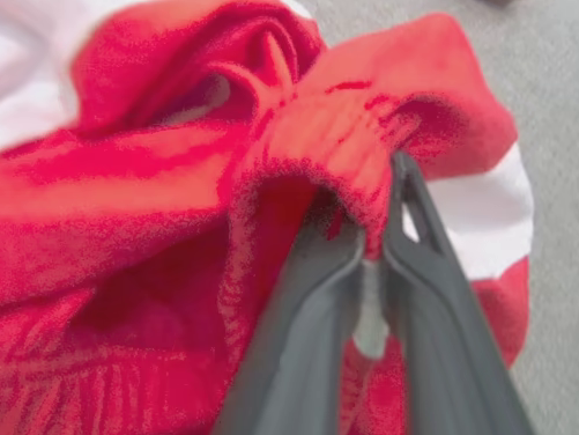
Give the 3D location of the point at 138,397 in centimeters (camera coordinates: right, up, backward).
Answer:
(-2.8, -3.3, -11.3)

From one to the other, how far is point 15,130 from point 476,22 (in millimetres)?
252

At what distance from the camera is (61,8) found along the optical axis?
9.8 centimetres

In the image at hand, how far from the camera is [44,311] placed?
0.316ft

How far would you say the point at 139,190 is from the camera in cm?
9.7

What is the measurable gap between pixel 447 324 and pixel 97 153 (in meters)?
0.066

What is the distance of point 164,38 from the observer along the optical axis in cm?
9.6

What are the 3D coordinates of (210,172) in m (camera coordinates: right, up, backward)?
(-0.014, 0.008, -0.104)

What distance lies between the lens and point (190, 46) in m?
0.102

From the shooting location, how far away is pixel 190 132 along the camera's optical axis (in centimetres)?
10.7

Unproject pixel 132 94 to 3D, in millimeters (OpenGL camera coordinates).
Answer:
(-28, 22, -101)

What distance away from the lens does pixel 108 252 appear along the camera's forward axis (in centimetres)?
9.5

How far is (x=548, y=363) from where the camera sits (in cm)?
18.9

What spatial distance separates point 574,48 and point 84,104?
11.79 inches

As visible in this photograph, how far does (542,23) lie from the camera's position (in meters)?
0.309

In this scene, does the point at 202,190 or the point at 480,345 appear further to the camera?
the point at 202,190

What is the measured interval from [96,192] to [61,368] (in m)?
0.029

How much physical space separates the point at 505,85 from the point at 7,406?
9.59 inches

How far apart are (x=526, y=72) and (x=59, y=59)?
0.244 meters
